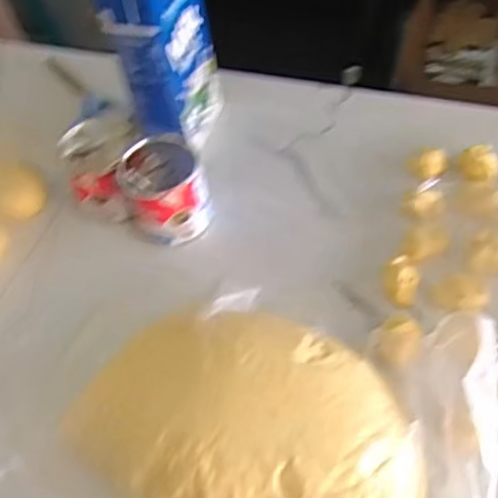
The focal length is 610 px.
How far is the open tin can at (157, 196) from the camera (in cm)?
58.9
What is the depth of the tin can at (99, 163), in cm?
61.7
